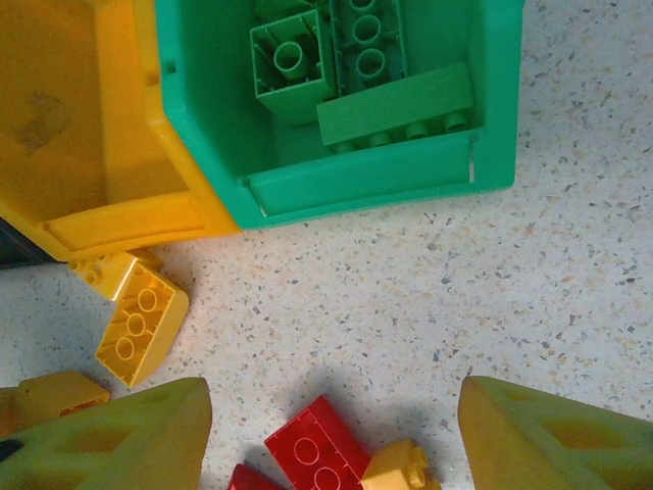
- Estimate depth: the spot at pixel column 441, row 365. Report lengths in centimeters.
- About 19.0 cm from the camera.
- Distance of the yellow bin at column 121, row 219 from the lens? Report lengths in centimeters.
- I'd say 20.0 cm.
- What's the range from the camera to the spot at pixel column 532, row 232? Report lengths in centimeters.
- I'd say 17.8 cm.
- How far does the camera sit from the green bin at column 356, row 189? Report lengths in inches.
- 6.6 in, roughly.
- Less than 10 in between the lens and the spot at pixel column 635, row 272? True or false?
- True.
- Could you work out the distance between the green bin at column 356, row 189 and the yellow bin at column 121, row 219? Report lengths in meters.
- Around 0.121 m.
